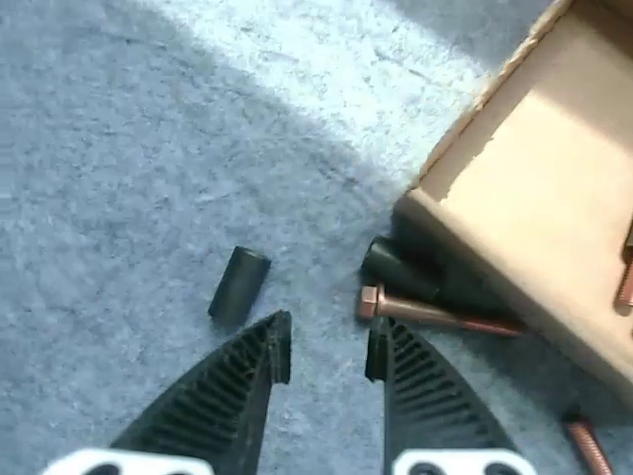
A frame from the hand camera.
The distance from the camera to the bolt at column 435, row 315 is 202 millimetres.
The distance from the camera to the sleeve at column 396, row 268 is 198 millimetres.
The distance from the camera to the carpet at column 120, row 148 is 220 millimetres.
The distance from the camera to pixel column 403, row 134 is 218 millimetres.
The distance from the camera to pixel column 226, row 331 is 214 millimetres.
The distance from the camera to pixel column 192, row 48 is 224 millimetres.
